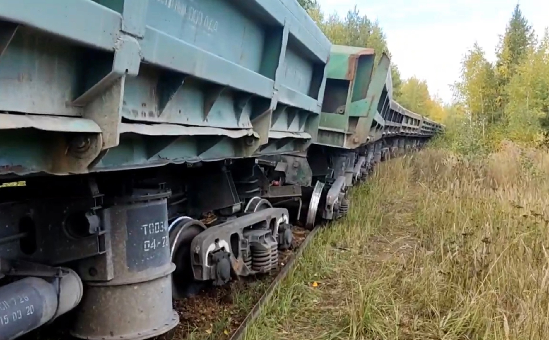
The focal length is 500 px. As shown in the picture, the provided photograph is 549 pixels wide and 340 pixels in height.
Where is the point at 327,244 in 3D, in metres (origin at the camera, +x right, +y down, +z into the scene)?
(0.56, 0.79, 5.36)

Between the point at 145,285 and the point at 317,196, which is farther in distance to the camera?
the point at 317,196

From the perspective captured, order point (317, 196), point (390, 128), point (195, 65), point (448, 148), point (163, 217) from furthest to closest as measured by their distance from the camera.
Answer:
point (448, 148)
point (390, 128)
point (317, 196)
point (163, 217)
point (195, 65)

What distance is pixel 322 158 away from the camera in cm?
672

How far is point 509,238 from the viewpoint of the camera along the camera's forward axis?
5152mm

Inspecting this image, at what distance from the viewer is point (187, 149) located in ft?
8.09

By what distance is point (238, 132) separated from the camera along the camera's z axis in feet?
9.50

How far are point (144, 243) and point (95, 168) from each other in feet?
2.64

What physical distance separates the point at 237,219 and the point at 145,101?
1.96 metres

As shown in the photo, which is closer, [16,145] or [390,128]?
[16,145]

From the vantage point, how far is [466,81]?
110 feet

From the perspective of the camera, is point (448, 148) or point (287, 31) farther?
point (448, 148)

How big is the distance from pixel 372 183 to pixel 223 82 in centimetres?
798

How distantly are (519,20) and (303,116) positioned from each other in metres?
39.6

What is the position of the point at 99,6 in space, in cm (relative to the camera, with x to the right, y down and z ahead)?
(-49, -46, 140)

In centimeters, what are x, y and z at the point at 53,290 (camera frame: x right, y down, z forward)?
(-90, 49, 204)

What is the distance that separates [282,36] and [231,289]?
1.87 metres

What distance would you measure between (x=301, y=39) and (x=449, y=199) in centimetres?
456

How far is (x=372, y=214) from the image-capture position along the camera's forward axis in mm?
6969

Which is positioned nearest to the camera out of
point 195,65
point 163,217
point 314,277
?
point 195,65

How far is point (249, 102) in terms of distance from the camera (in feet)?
10.0

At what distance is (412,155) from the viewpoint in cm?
1588

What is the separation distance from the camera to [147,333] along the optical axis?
7.99ft
